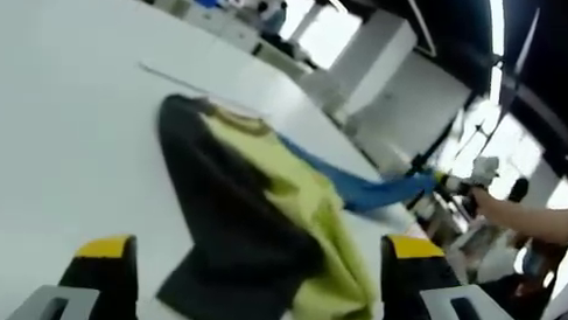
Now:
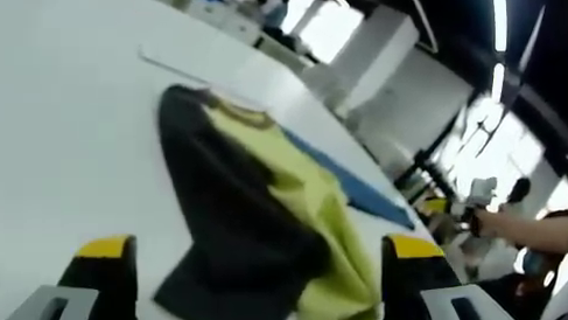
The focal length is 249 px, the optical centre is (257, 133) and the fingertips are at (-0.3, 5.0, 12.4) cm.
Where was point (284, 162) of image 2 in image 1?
[279, 168]
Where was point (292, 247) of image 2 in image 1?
[287, 248]
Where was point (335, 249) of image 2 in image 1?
[329, 251]
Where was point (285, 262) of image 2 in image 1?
[281, 262]
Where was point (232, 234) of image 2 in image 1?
[230, 236]
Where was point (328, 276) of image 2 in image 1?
[322, 276]
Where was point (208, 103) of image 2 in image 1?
[205, 111]
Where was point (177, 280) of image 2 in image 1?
[178, 280]
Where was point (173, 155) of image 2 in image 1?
[173, 161]
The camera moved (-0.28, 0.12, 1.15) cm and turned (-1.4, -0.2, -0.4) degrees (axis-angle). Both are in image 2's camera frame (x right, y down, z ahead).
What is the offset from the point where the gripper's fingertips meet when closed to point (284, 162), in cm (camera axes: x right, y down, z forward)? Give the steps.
Match in image 1: (279, 168)
Lens distortion: small
Corrected for the turn = (279, 168) rotated by (1.4, 0.2, 0.4) degrees = (280, 162)
Disparity in x = 280 - 284 = -4 px, too small to triangulate
Depth by eye ≈ 34.5 cm
Right of the camera = (x - centre x) * depth / focal length = (284 - 257) * 34.5 / 249 = 3.7 cm
Down from the camera = (y - centre y) * depth / focal length = (162 - 133) * 34.5 / 249 = 4.0 cm
From the fingertips = (right, down, depth) - fingertips = (3.7, 4.0, 34.5) - (-0.3, 5.0, 12.4) = (4.0, -1.0, 22.1) cm
Between the fingers? no
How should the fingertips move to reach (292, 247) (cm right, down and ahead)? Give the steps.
Match in image 1: (287, 248)
Lens distortion: small
Corrected for the turn = (287, 248) rotated by (1.4, 0.2, 0.4) degrees = (287, 241)
Disparity in y = 241 - 247 = -6 px, too small to triangulate
Depth by eye ≈ 18.1 cm
Right of the camera ≈ 2.8 cm
Down from the camera ≈ 8.9 cm
From the fingertips = (right, down, depth) - fingertips = (2.8, 8.9, 18.1) - (-0.3, 5.0, 12.4) = (3.1, 3.9, 5.7) cm
Between the fingers? no
